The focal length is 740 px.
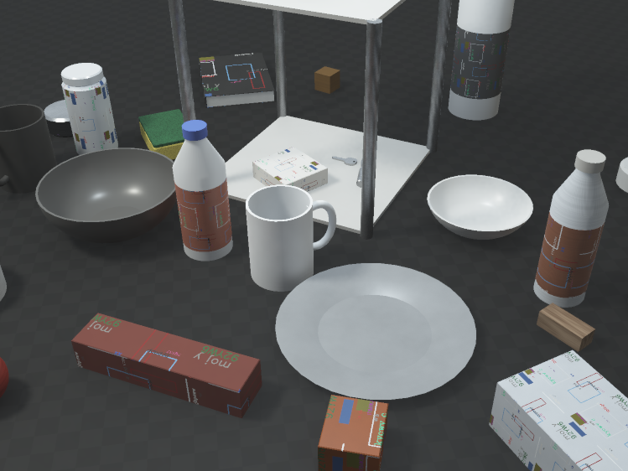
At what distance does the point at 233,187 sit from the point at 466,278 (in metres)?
0.381

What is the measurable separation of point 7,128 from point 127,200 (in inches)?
9.25

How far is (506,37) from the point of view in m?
1.217

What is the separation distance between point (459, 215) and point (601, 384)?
0.386 m

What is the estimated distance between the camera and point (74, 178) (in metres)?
1.061

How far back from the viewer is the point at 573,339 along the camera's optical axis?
82.3 centimetres

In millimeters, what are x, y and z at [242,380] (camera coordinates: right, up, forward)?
(-72, -146, 741)

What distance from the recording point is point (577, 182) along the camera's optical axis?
0.807 meters

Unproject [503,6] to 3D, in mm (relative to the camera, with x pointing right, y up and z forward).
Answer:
(302, 366, 1177)

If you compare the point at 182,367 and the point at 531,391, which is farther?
the point at 182,367

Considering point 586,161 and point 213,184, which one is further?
point 213,184

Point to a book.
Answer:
(236, 80)

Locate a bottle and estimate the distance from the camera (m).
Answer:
(573, 233), 0.825 m

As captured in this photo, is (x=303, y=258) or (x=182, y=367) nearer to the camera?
(x=182, y=367)

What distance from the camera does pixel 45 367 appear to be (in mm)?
814

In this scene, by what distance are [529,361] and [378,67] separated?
37.6cm

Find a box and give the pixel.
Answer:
(168, 364)

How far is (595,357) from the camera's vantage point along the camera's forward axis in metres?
0.817

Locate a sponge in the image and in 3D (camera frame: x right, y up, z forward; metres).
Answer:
(163, 132), at (-0.243, 0.166, 1.192)

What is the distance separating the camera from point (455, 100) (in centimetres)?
129.0

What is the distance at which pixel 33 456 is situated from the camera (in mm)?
716
